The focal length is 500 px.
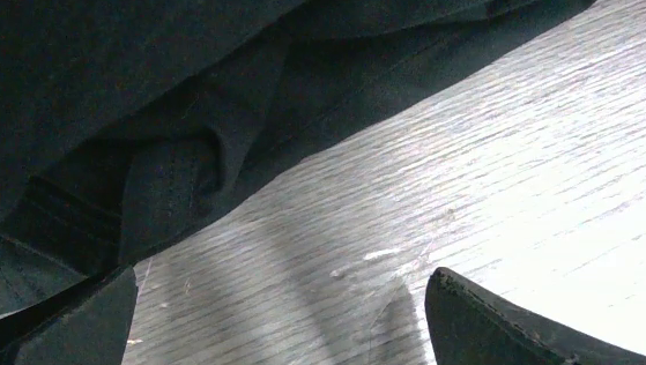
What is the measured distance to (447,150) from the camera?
19.5 cm

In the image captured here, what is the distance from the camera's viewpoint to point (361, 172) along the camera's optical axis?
19.0 centimetres

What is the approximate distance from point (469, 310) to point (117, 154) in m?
0.109

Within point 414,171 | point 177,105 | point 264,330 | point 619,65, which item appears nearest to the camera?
point 177,105

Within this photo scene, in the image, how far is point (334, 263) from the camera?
17.6cm

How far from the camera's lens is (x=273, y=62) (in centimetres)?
16.2

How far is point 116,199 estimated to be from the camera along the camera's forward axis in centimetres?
15.0

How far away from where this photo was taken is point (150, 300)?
167 mm

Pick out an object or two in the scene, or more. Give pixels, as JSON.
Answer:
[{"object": "black garment", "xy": [91, 84]}]

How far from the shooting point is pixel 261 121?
167 millimetres

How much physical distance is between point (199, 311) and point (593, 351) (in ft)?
0.398

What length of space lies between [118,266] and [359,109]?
0.100 m

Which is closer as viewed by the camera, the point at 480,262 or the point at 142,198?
the point at 142,198

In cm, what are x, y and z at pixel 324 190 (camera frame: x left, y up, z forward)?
(0.0, -0.3, 18.6)

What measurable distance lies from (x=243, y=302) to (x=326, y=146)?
2.56 inches

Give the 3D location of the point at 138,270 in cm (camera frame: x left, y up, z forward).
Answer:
(6.6, -3.1, 17.1)

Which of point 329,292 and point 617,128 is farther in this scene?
point 617,128

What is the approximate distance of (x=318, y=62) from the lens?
17.7cm
